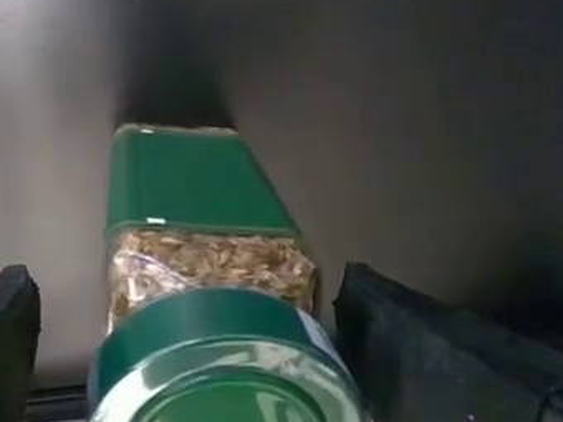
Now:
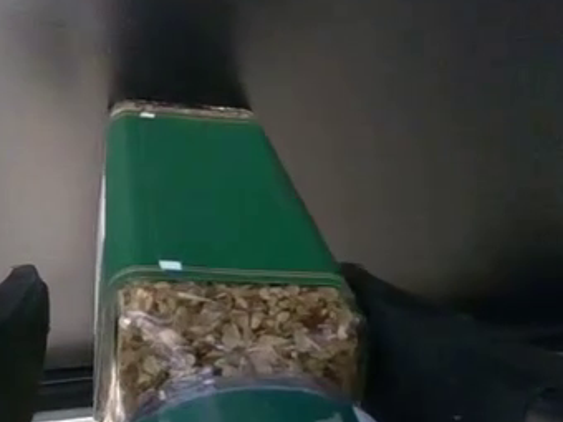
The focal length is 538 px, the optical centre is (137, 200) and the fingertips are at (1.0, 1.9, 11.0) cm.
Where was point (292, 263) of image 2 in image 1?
[257, 222]
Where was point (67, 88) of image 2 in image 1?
[81, 121]
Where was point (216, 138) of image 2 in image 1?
[203, 146]
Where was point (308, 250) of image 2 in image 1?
[272, 214]
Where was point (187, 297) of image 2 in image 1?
[168, 241]
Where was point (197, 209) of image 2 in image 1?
[182, 189]
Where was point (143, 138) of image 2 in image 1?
[141, 145]
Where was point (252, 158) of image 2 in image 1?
[233, 159]
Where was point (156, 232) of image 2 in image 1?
[146, 200]
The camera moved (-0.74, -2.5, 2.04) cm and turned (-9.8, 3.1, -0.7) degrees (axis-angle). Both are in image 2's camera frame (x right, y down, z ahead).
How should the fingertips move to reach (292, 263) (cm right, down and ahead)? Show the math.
Match in image 1: (257, 222)
Lens distortion: small
Without the rotation = (257, 222) rotated by (9.8, -3.1, 0.7) degrees = (228, 131)
Disparity in y = 131 - 263 = -132 px
Pixels from centre = 131 - 200 = -69 px
Depth = (focal length * move down - pixels from centre * move ahead) / disparity = (538 * (-2.5) - (-69) * 2.04) / (-132) = (-1345 - (-140.76)) / (-132) = -1204.24 / (-132) = 9.1 cm
Right of the camera = (x - centre x) * depth / focal length = (292 - 137) * 9.1 / 538 = 2.6 cm
Down from the camera = (y - centre y) * depth / focal length = (263 - 200) * 9.1 / 538 = 1.1 cm
From the fingertips = (right, down, depth) - fingertips = (2.6, 1.1, 9.1) - (1.0, 1.9, 11.0) = (1.6, -0.8, -1.9) cm
Would closing now pinch that exact spot? maybe
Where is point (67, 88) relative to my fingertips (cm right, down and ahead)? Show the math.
Match in image 1: (81, 121)
Lens distortion: small
Without the rotation = (81, 121) rotated by (9.8, -3.1, 0.7) degrees = (50, 22)
Disparity in y = 22 - 88 = -66 px
Pixels from centre = 22 - 200 = -178 px
Depth = (focal length * move down - pixels from centre * move ahead) / disparity = (538 * (-2.5) - (-178) * 2.04) / (-66) = (-1345 - (-363.12)) / (-66) = -981.88 / (-66) = 14.9 cm
Right of the camera = (x - centre x) * depth / focal length = (67 - 137) * 14.9 / 538 = -1.9 cm
Down from the camera = (y - centre y) * depth / focal length = (88 - 200) * 14.9 / 538 = -3.1 cm
From the fingertips = (right, down, depth) - fingertips = (-1.9, -3.1, 14.9) - (1.0, 1.9, 11.0) = (-2.9, -5.0, 3.9) cm
Would closing now pinch that exact spot? no
